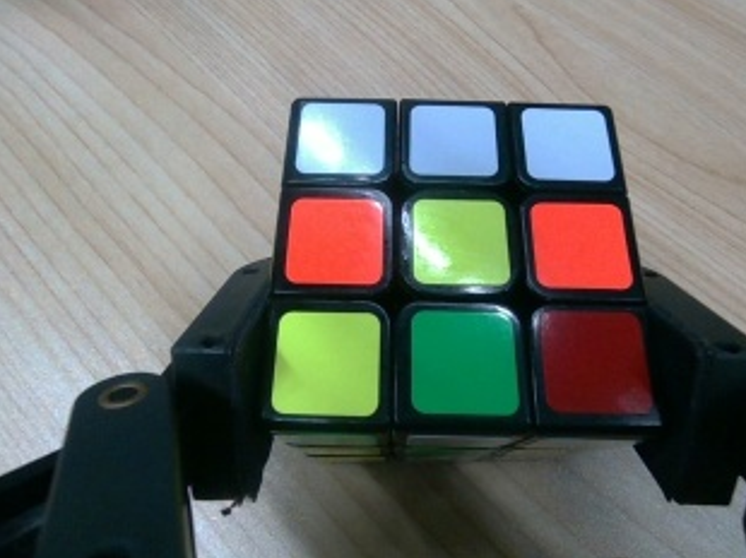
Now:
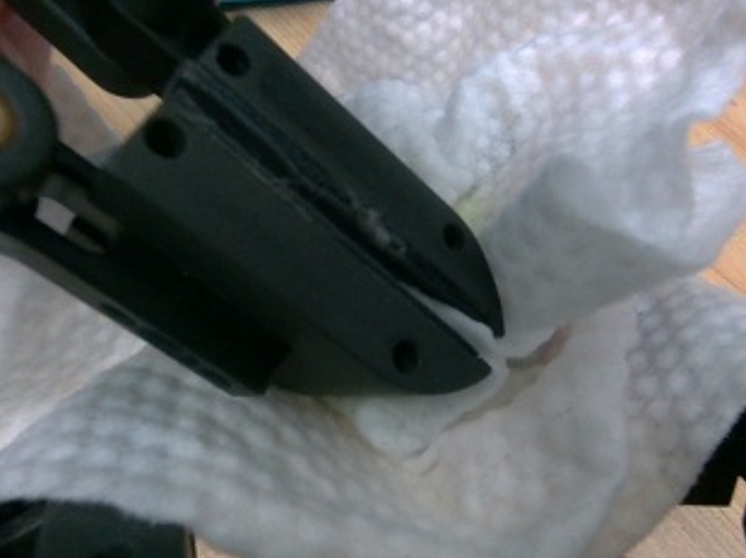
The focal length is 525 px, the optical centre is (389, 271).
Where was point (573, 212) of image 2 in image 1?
out of view
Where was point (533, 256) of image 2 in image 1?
out of view
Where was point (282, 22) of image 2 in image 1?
out of view
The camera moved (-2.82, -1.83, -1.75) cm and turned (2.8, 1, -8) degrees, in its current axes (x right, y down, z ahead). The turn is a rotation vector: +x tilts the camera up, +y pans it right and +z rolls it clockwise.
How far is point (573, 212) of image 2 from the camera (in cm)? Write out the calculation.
Match in image 1: out of view, so can't triangulate
Depth by eye ≈ 4.4 cm
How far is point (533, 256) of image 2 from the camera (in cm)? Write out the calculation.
Match in image 1: out of view, so can't triangulate
Depth by eye ≈ 4.7 cm
